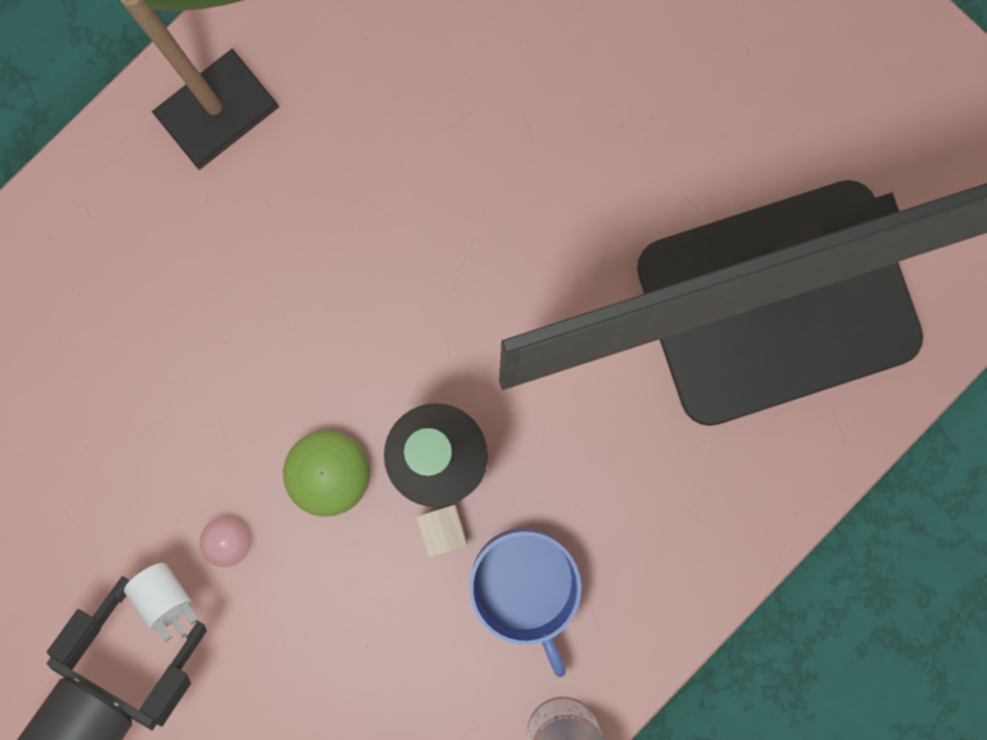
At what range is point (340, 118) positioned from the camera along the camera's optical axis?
1.17 meters

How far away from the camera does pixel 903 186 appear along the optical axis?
1.16m

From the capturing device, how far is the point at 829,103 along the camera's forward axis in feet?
3.83

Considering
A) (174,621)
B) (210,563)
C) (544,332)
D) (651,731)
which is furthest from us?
(651,731)

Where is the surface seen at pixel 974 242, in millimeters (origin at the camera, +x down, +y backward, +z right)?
(-113, -1158, 424)

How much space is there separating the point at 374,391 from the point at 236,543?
175 mm

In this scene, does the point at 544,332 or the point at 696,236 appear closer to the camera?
the point at 544,332

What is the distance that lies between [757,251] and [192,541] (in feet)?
1.81

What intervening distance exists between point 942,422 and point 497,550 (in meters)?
1.15

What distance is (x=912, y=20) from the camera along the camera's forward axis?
1.17 metres

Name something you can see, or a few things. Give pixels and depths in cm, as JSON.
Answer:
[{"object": "ball", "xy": [225, 541], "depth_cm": 109.4}, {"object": "mug", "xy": [525, 590], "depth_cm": 112.9}]

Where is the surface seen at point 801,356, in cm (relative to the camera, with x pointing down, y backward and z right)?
(-1.2, -114.0, 26.7)

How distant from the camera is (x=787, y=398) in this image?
1136 mm

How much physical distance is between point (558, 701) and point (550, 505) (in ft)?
0.54

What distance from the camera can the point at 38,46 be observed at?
209.2cm

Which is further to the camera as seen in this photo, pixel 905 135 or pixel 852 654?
pixel 852 654

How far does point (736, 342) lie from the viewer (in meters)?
1.14

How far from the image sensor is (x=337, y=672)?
1127mm
